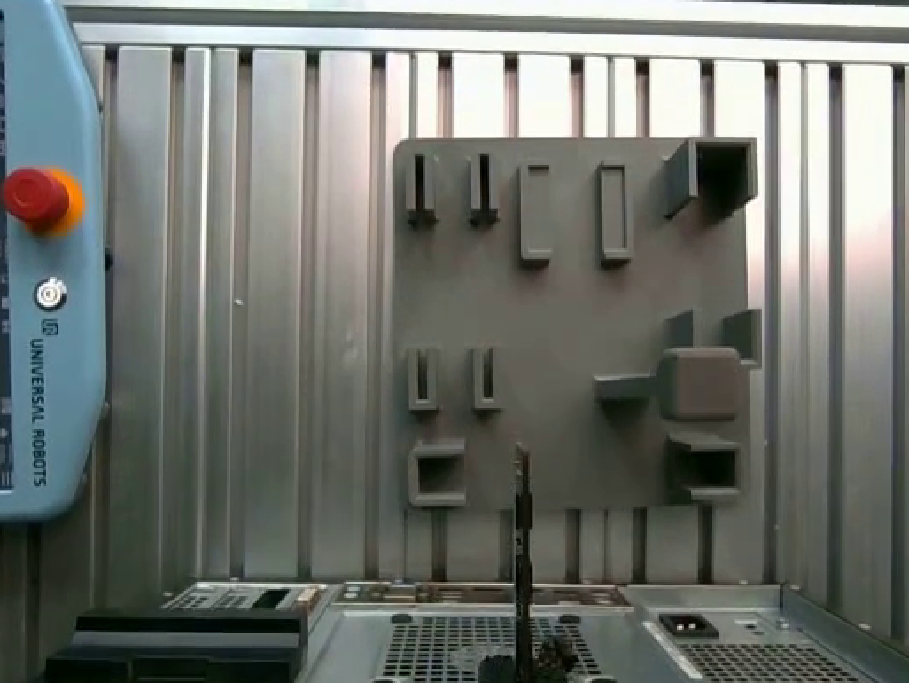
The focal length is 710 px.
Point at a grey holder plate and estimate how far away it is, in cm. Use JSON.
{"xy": [551, 288], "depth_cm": 40.9}
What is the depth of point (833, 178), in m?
0.422
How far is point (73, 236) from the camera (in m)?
0.375
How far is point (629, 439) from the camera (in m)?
0.410
